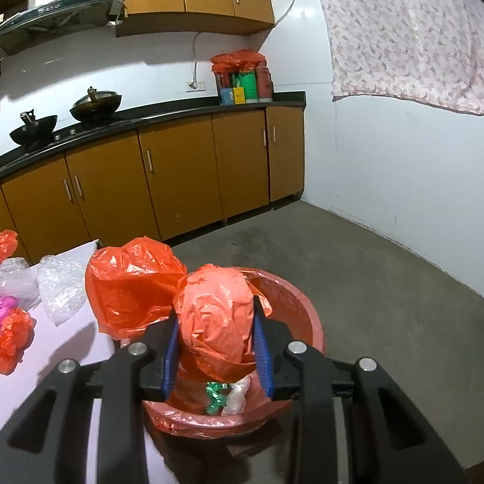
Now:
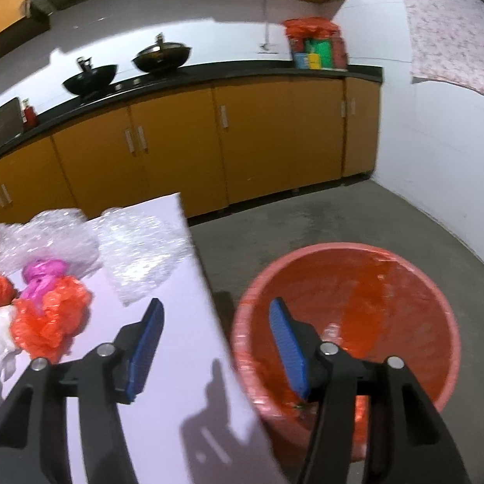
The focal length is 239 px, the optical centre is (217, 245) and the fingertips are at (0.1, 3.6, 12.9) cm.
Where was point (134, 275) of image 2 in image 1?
[60, 303]
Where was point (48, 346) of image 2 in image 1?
[7, 355]
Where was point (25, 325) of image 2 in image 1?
out of view
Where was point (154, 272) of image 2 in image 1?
[74, 301]
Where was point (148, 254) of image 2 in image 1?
[69, 288]
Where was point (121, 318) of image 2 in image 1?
[54, 336]
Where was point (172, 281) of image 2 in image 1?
[85, 306]
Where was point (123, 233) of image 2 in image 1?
[54, 274]
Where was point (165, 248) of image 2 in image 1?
[81, 284]
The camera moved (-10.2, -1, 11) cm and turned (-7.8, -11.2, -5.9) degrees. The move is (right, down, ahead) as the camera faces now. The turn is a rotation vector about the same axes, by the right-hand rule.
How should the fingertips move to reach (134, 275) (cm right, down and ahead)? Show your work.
In image 1: (60, 303)
Lens distortion: too large to triangulate
Depth by eye ≈ 27.3 cm
Right of the camera ≈ -10.0 cm
Down from the camera ≈ 3.6 cm
From the fingertips = (right, down, depth) - fingertips = (-10.0, 3.6, 27.3) - (0.1, 3.6, 12.9) = (-10.1, 0.0, 14.4) cm
Would the fingertips close on that exact spot? no
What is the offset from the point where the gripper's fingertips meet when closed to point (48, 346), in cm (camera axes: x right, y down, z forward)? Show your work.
In image 1: (7, 355)
Lens distortion: too large to triangulate
Depth by eye ≈ 20.3 cm
Right of the camera ≈ -19.2 cm
Down from the camera ≈ 11.5 cm
From the fingertips = (right, down, depth) - fingertips = (-19.2, 11.5, 20.3) - (0.1, 3.6, 12.9) = (-19.3, 7.9, 7.4) cm
Would the fingertips close on that exact spot? no
